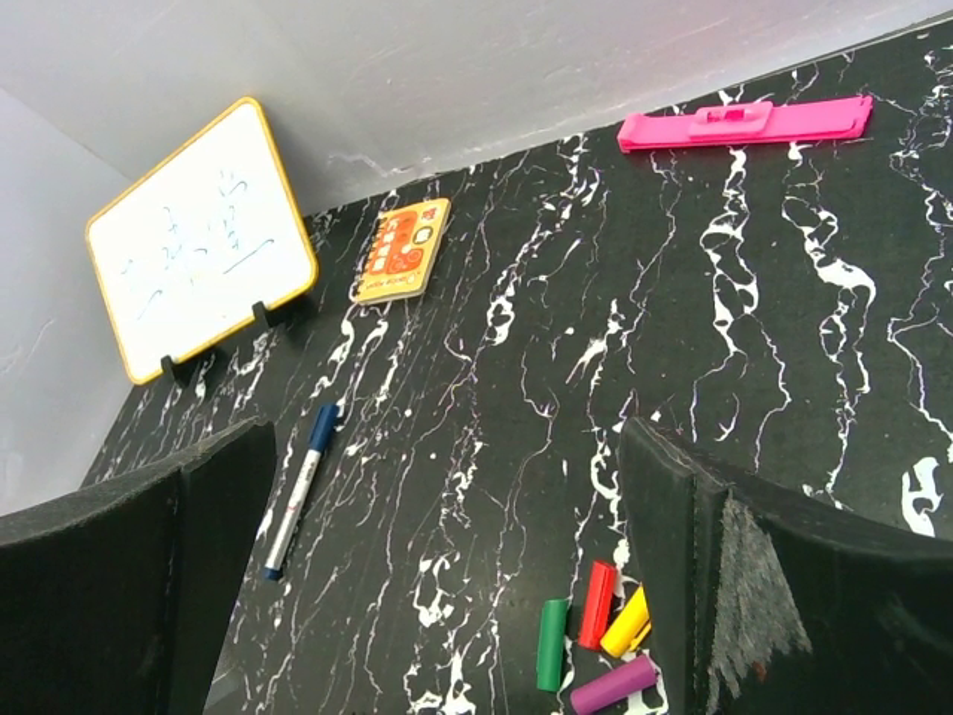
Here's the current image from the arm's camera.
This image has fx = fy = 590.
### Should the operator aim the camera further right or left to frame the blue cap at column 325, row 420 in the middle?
left

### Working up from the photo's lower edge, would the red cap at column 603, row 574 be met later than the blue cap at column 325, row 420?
no

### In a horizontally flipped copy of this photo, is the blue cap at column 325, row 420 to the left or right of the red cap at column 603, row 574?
right

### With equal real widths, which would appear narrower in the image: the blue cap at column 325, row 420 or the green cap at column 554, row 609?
the blue cap

